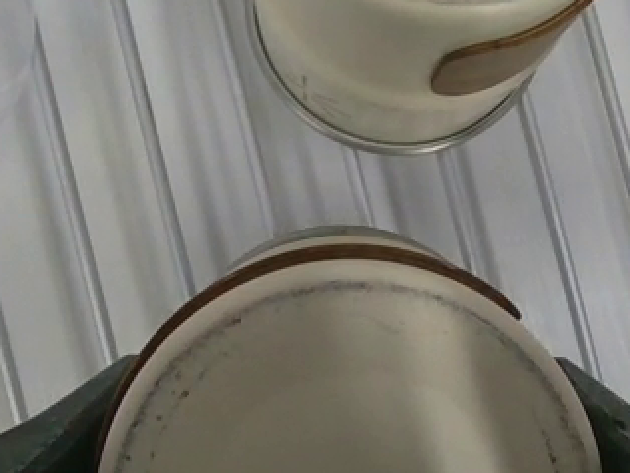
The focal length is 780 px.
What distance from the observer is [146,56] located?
0.243m

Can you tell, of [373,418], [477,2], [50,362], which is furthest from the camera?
[50,362]

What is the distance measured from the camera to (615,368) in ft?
0.786

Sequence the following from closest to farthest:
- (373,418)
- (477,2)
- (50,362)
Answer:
(373,418)
(477,2)
(50,362)

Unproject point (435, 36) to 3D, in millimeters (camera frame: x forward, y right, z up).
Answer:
(125, 19, 32)

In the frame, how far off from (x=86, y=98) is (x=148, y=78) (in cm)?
1.9

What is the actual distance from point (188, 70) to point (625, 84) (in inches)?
5.42

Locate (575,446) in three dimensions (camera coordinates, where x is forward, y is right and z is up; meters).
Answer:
(0.096, 0.033, -0.026)

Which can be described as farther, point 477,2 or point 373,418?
point 477,2

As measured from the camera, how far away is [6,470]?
0.307 feet

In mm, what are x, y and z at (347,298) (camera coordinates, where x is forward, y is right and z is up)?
(96, 4, -8)

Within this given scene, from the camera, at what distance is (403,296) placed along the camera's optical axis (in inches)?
3.78

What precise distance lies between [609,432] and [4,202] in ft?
0.637

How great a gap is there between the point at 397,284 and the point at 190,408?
2.9cm

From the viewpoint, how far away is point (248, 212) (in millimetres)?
240

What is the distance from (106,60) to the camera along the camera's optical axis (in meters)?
0.243

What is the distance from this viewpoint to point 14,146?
0.241 meters

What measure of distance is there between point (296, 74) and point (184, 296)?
0.294 feet

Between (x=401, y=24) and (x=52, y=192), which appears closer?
(x=401, y=24)

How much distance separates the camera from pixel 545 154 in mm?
244

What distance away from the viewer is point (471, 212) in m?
0.242

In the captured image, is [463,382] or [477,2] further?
[477,2]

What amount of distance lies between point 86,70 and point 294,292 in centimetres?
17.1
